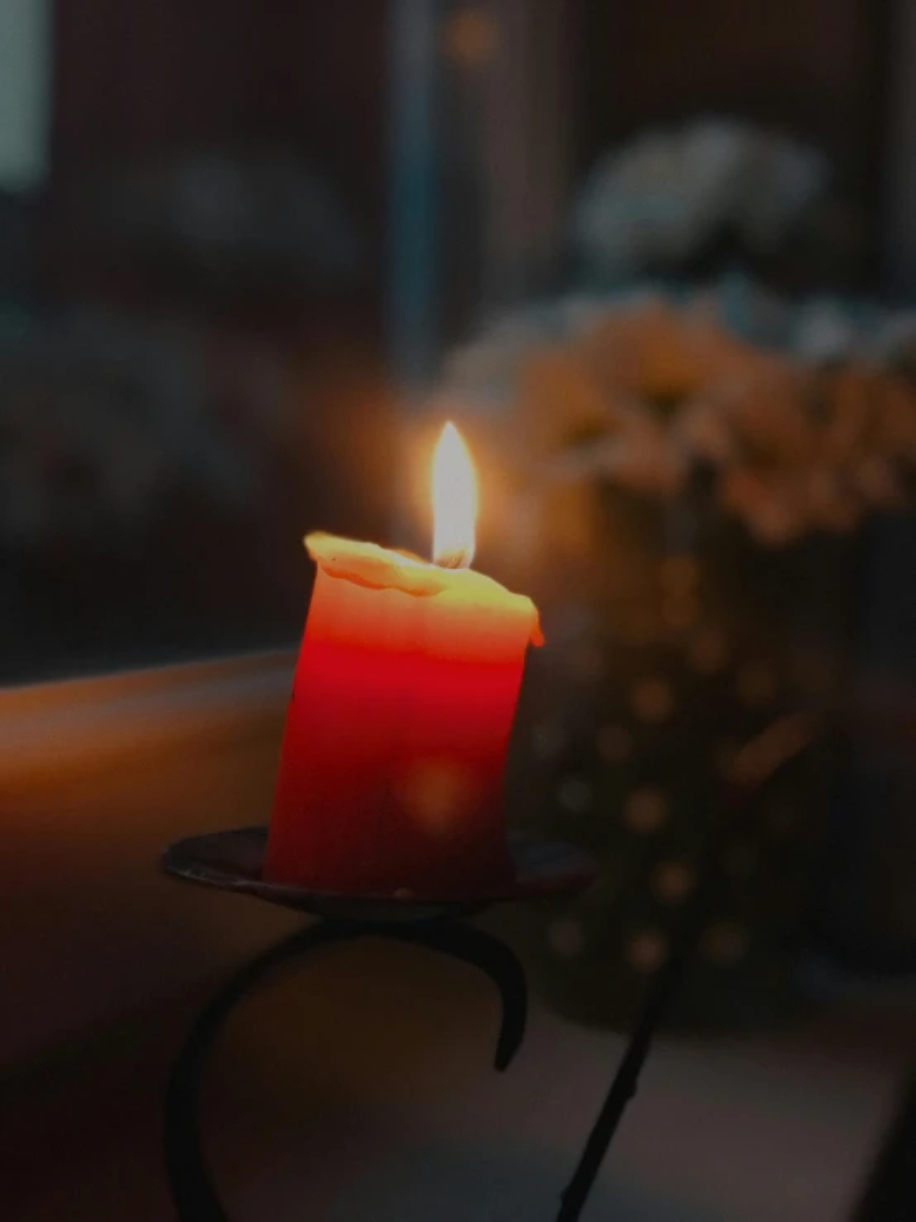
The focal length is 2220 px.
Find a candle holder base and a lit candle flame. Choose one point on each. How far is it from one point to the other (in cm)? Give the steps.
Candle holder base: pixel (248, 857), depth ≈ 45.1 cm
Lit candle flame: pixel (453, 501), depth ≈ 46.9 cm
Offset across the image ≈ 8.4 cm
Depth offset = 46.9 - 45.1 = 1.8 cm
Total distance = sqrt(offset across the image^2 + depth offset^2) = sqrt(8.4^2 + 1.8^2) = 8.6 cm
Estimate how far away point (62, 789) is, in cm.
57.4
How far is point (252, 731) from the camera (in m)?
0.669
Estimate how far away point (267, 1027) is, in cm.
66.3
